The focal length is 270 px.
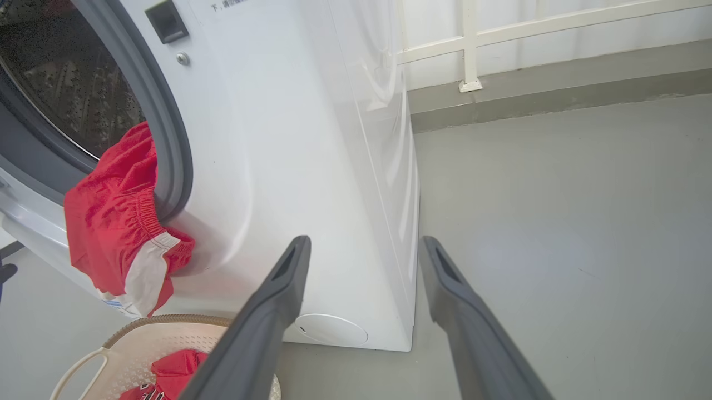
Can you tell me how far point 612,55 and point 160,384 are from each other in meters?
1.280

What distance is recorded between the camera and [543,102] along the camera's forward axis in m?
0.713

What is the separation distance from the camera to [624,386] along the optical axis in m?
0.295

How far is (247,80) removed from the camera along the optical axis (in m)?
0.152

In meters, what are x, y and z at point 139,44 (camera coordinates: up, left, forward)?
(0.101, 0.140, 0.171)

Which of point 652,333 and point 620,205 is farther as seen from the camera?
point 620,205

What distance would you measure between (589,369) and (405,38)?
0.795 meters

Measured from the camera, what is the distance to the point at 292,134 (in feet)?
0.552

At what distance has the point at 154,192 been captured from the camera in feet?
0.858

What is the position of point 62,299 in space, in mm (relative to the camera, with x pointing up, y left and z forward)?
(-273, 802, 703)

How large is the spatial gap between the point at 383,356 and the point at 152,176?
371 millimetres

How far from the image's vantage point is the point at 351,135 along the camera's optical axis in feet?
0.598

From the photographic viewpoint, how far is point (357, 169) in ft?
0.622

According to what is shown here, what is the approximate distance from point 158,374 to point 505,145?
2.733 ft

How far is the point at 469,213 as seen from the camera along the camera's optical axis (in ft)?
1.829

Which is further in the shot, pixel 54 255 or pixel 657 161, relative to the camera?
pixel 657 161

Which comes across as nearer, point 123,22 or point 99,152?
point 123,22

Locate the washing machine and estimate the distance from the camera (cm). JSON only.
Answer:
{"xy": [334, 167], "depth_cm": 17.7}
